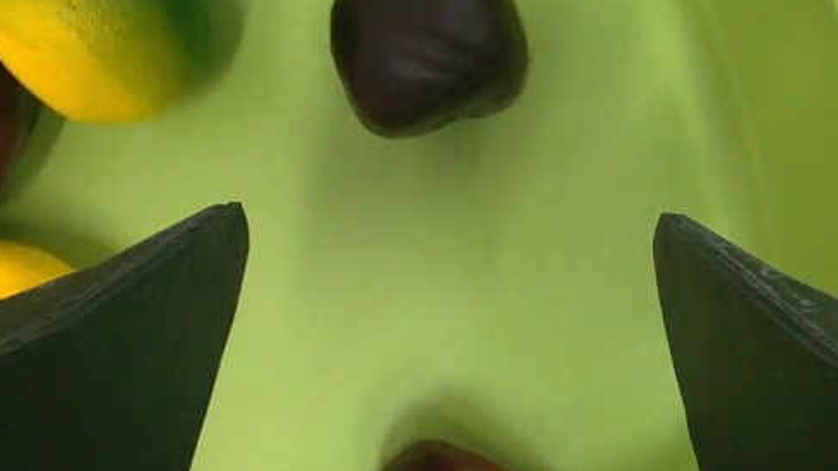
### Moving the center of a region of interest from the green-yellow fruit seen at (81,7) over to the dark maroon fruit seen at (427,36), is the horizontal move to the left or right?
Right

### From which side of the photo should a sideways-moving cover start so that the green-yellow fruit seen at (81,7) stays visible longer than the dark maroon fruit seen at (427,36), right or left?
Right

